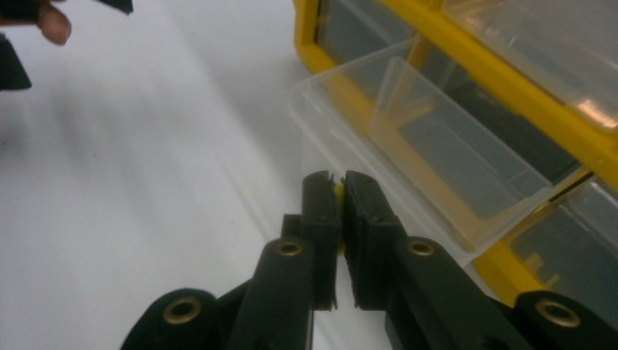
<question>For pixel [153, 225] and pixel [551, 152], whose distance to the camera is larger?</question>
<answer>pixel [153, 225]</answer>
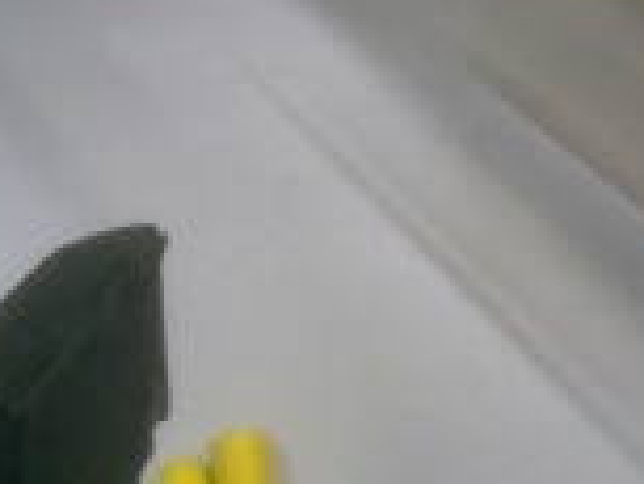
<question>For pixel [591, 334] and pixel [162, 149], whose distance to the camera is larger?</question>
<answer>pixel [162, 149]</answer>
